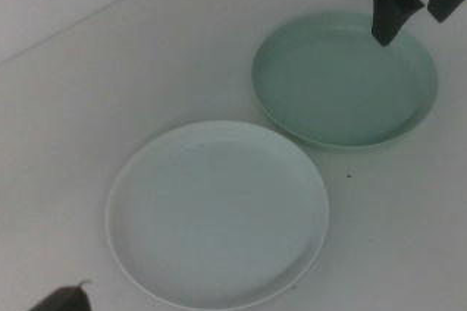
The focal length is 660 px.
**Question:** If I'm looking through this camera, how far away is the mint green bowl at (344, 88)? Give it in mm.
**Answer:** 658

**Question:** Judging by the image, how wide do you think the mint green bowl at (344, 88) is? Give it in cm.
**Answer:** 18.1

